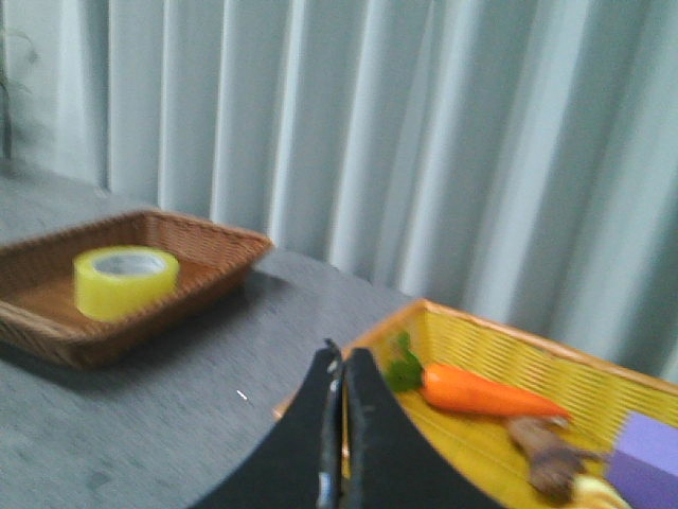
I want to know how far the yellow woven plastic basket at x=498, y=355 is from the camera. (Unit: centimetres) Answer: approx. 56.5 cm
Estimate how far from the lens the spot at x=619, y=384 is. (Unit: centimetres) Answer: approx. 50.8 cm
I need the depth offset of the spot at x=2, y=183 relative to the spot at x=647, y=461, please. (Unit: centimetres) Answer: approx. 65.4 cm
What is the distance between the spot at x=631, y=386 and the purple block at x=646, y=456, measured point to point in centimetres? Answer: approx. 11.2 cm
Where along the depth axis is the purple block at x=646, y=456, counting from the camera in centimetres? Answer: approx. 40.4 cm
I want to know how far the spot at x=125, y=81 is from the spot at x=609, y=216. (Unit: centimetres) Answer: approx. 88.8 cm
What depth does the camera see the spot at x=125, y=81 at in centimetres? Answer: approx. 101.8 cm
